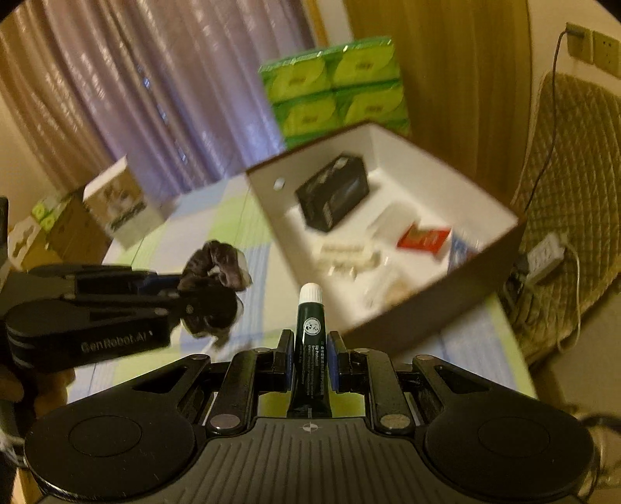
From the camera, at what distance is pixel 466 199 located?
33.1 centimetres

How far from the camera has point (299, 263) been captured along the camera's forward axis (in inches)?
17.59

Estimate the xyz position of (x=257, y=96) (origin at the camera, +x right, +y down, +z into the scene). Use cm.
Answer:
(-24.6, -86.5, 125.5)

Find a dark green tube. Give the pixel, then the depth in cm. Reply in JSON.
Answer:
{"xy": [309, 340], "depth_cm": 13.1}

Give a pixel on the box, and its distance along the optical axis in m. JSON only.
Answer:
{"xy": [427, 310], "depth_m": 0.261}

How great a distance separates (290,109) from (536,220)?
2.333 ft

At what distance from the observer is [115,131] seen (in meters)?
1.210

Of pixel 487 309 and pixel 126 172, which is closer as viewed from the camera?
pixel 487 309

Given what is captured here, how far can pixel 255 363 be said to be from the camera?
90 millimetres

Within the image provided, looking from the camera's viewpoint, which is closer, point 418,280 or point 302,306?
point 302,306

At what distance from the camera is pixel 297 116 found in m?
0.532

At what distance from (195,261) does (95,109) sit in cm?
164.6

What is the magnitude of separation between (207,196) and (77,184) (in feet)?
4.868

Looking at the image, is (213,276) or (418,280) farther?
(418,280)

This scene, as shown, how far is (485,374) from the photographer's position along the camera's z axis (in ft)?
0.873

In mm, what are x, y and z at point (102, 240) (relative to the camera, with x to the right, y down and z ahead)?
(-1075, -147, 1250)

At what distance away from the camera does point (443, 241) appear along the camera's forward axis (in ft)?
1.186

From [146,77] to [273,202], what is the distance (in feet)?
4.046

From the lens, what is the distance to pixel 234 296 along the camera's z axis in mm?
192
